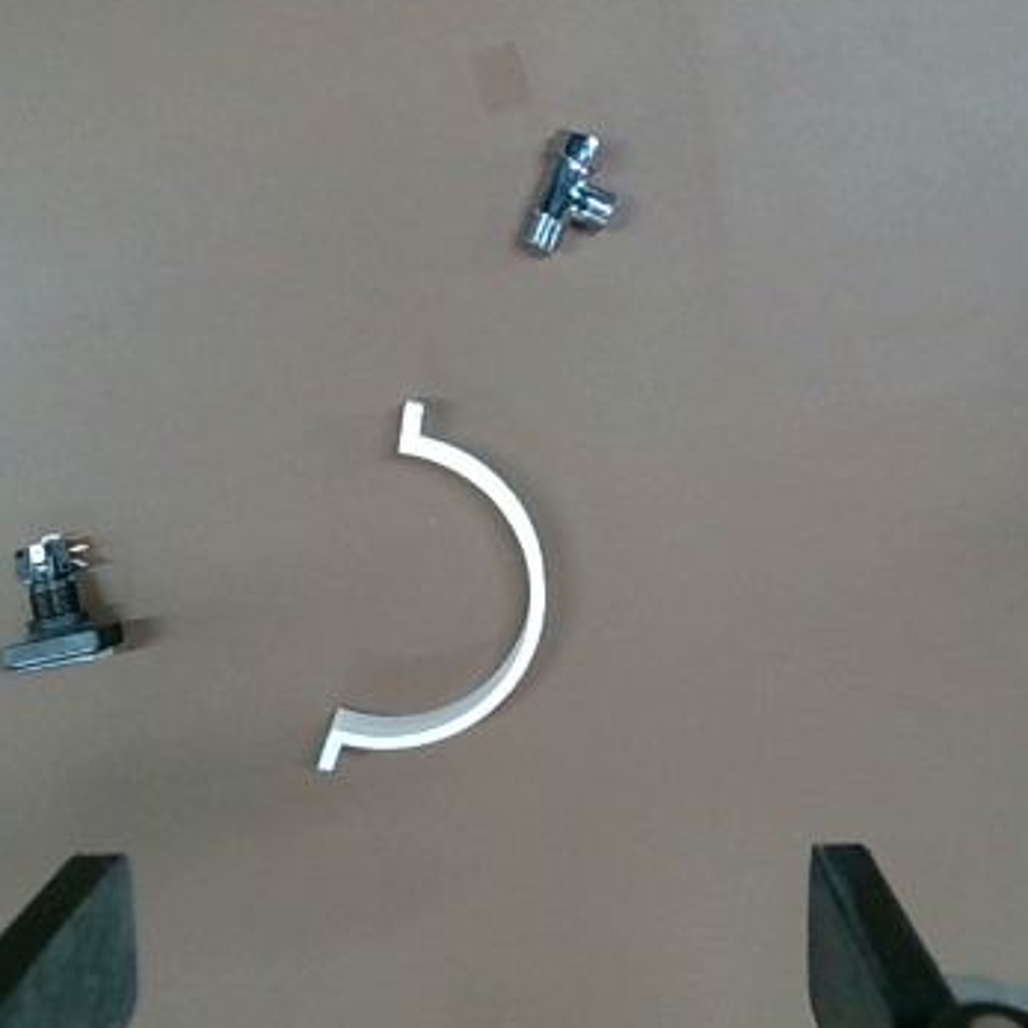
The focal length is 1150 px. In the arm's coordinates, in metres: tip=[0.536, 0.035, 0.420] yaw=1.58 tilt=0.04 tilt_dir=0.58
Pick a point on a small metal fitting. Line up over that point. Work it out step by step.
Small metal fitting: at (576, 199)
Spot straight below the gripper: (509, 459)
Gap right in the image ≈ 0.036 m
Gap up in the image ≈ 0.129 m
Image right, in the arm's axes = (cos(yaw), sin(yaw)) = (cos(1.58), sin(1.58)) = (-0.009, 1.000)
Image up, in the arm's axes = (-sin(yaw), cos(yaw)) = (-1.000, -0.009)
Move = gap right × image right + gap up × image up = 0.036 × (-0.009, 1.000) + 0.129 × (-1.000, -0.009) = (-0.129, 0.035) m
New position = tip + move = (0.536, 0.035) + (-0.129, 0.035) = (0.407, 0.070) m
Distance to move = √((-0.129)² + 0.035²) = 0.134 m
Lined up before moving (within 0.02 m)? 0.134 ≥ 0.02, so no
